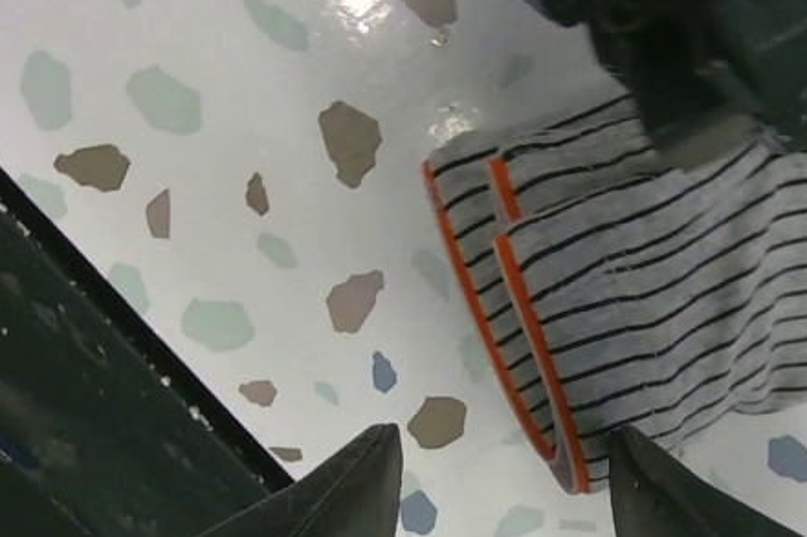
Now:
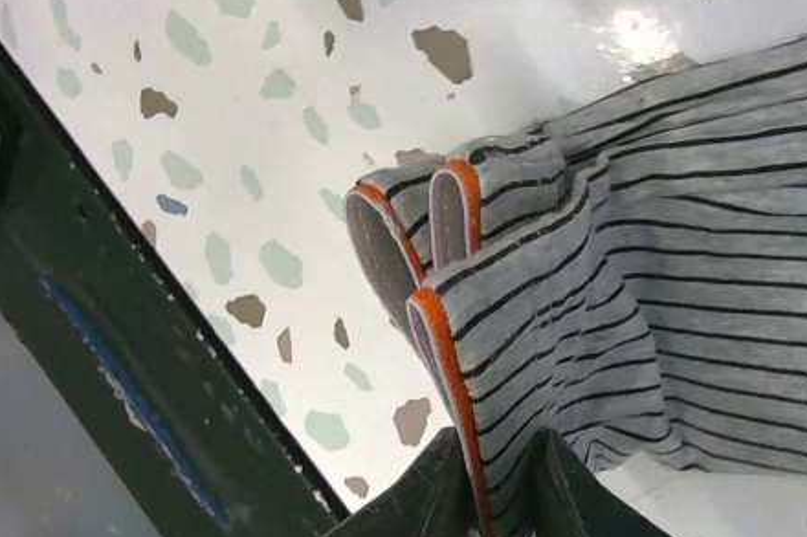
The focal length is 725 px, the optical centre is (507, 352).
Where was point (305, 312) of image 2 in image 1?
[199, 167]
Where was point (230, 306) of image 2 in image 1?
[62, 162]
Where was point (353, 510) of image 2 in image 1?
[248, 424]
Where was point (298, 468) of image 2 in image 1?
[164, 380]
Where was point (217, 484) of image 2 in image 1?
[18, 418]
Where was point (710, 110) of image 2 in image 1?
out of view
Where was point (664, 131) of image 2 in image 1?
out of view
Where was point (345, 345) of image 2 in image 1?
[262, 210]
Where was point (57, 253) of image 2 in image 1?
out of view
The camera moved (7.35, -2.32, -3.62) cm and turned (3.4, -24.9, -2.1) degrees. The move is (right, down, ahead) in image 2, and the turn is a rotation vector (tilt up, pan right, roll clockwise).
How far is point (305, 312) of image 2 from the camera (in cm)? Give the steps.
Same point in image 1: (199, 167)
Lens distortion: small
Corrected for the turn = (199, 167) rotated by (-3.4, 24.9, 2.1) degrees = (538, 221)
Shift in x = 538 − 305 = 233 px
Pixels from centre = 538 − 507 = 31 px
Depth = (focal length × move right − pixels from centre × move ahead) / shift = (725 × 7.35 − 31 × (-3.62)) / 233 = (5328.75 − (-112.22)) / 233 = 5440.97 / 233 = 23.4 cm
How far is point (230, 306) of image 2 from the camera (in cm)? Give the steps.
Same point in image 1: (62, 162)
Lens distortion: small
Corrected for the turn = (62, 162) rotated by (-3.4, 24.9, 2.1) degrees = (431, 223)
Shift in x = 431 − 230 = 201 px
Pixels from centre = 431 − 507 = -76 px
Depth = (focal length × move right − pixels from centre × move ahead) / shift = (725 × 7.35 − (-76) × (-3.62)) / 201 = (5328.75 − 275.12) / 201 = 5053.63 / 201 = 25.1 cm
